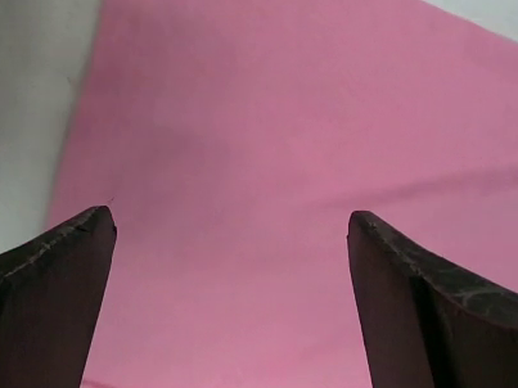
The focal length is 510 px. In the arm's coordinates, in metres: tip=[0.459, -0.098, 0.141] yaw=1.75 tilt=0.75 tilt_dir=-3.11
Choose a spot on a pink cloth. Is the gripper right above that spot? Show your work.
Pink cloth: at (274, 94)
Going straight down, the gripper lands at: (207, 163)
Gap right in the image: about 0.034 m
Gap up in the image: about 0.037 m
Image right, in the arm's axes = (cos(yaw), sin(yaw)) = (cos(1.75), sin(1.75)) = (-0.178, 0.984)
Image up, in the arm's axes = (-sin(yaw), cos(yaw)) = (-0.984, -0.178)
Move = gap right * image right + gap up * image up = 0.034 * (-0.178, 0.984) + 0.037 * (-0.984, -0.178) = (-0.042, 0.027) m
New position = tip + move = (0.459, -0.098) + (-0.042, 0.027) = (0.417, -0.071) m
Length of the move = sqrt((-0.042)^2 + 0.027^2) = 0.050 m
Lined up (within 0.02 m)? 0.050 >= 0.02, so no
